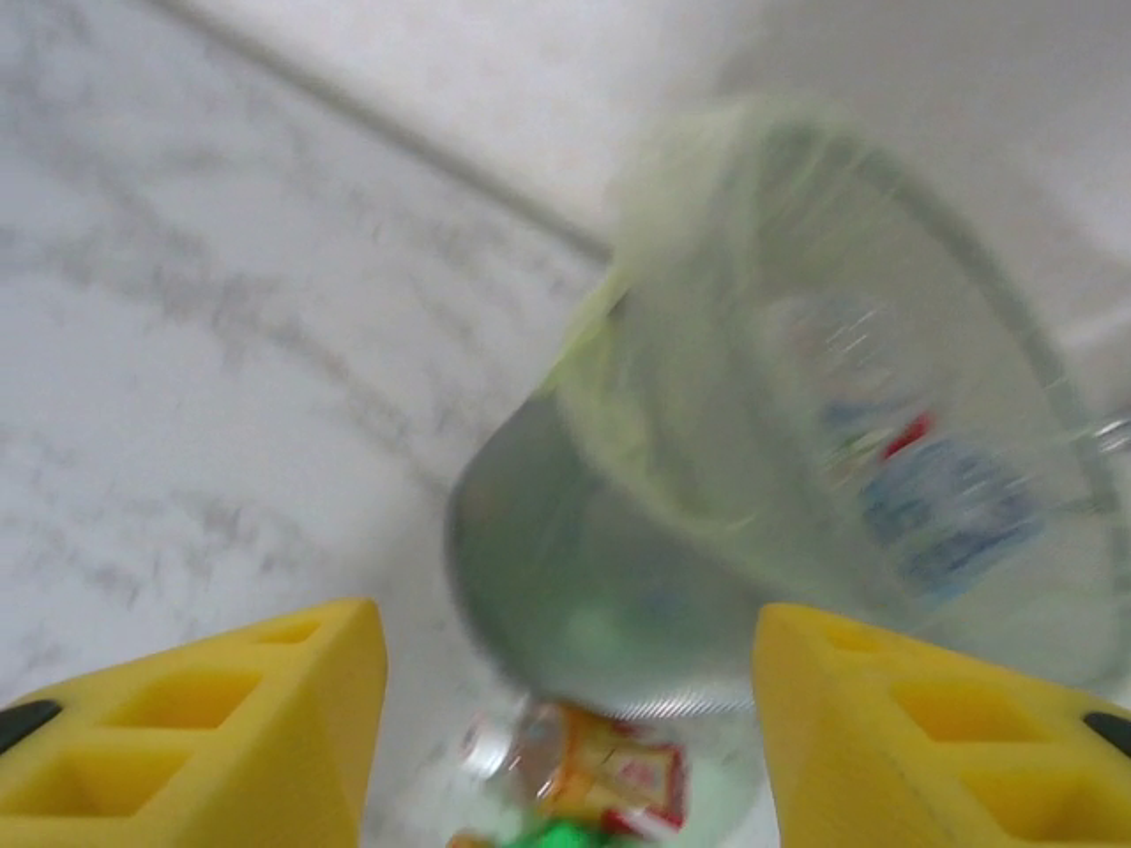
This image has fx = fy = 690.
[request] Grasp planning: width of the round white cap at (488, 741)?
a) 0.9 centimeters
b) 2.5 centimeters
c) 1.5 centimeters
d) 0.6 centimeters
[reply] b
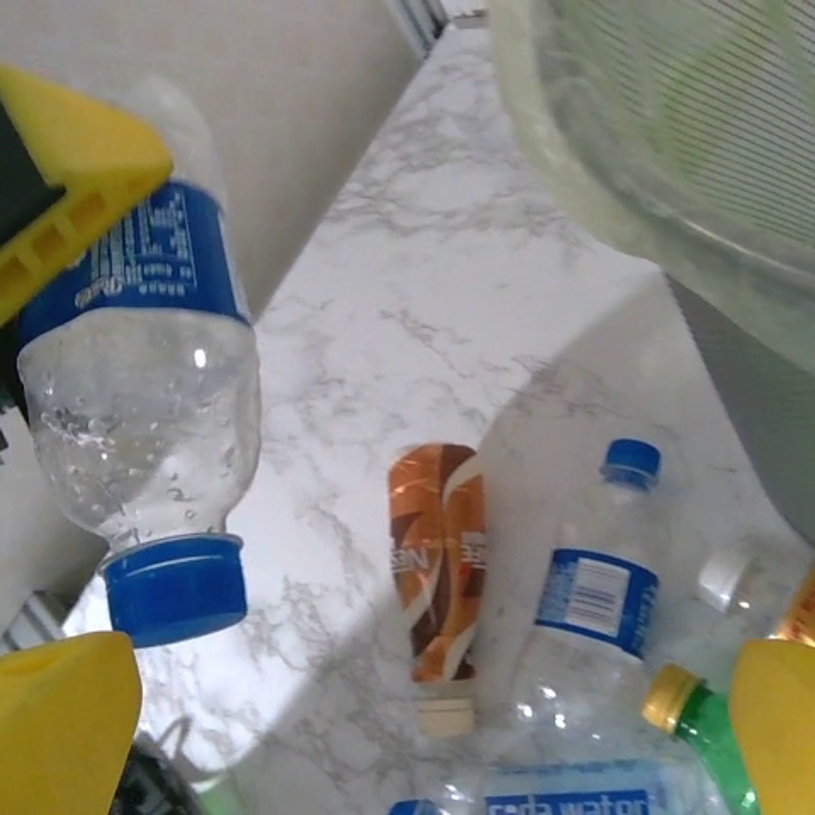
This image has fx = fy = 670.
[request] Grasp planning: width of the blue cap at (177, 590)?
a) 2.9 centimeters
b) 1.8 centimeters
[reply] a
